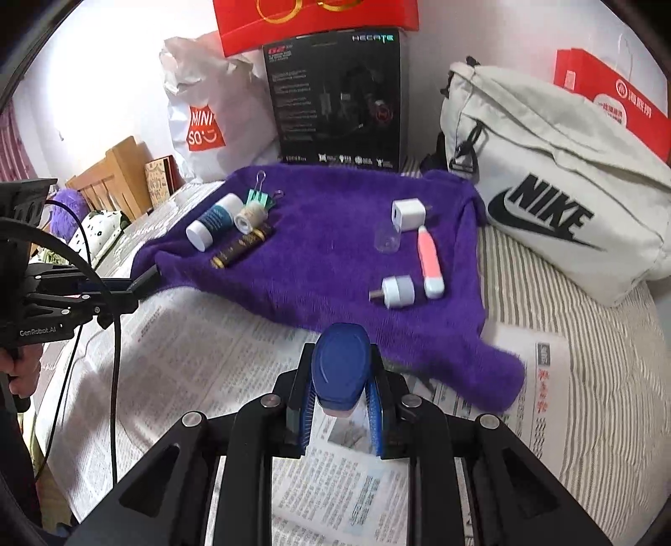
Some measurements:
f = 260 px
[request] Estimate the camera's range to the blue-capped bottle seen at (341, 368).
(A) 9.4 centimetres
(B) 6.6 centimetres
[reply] A
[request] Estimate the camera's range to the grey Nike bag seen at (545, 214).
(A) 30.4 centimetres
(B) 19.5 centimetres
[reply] B
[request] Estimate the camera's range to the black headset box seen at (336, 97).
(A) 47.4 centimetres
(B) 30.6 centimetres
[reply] B
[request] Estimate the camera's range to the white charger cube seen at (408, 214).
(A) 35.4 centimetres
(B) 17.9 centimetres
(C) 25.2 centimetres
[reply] C
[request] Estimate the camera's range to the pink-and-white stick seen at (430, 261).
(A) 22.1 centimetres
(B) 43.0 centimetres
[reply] A
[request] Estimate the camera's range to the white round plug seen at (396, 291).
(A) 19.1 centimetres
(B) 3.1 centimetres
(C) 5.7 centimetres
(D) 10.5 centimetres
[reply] A
